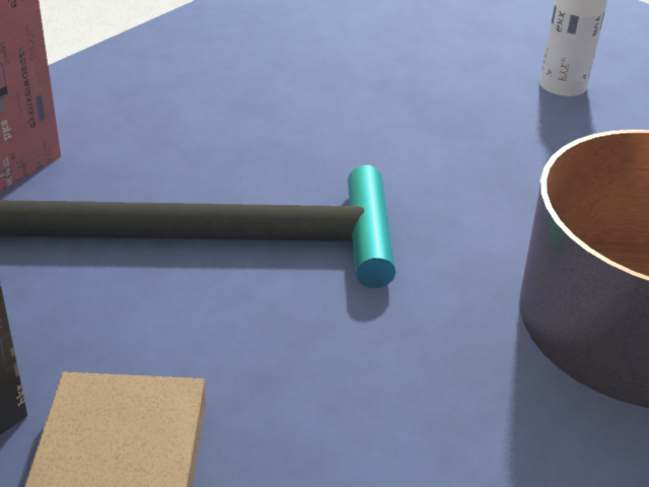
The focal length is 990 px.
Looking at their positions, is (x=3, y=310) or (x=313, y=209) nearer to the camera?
(x=3, y=310)

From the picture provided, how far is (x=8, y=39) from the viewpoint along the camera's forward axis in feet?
2.25

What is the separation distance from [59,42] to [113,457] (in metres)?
2.15

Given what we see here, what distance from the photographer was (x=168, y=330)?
62.7cm

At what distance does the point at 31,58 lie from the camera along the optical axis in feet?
2.33

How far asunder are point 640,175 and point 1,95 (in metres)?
0.45

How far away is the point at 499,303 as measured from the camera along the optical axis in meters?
0.66

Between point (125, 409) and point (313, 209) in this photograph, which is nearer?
point (125, 409)

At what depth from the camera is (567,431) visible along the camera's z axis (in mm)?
574

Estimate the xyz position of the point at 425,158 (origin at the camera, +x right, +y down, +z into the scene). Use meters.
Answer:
(0.082, -0.069, 0.799)

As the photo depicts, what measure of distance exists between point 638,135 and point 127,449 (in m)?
0.39

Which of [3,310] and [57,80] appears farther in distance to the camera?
[57,80]

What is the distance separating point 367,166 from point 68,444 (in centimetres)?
31.8

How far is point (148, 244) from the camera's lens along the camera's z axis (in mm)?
695

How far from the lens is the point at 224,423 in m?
0.57

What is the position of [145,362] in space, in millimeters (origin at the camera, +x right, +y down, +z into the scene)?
(-109, 73, 603)

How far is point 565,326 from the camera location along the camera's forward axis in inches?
23.44
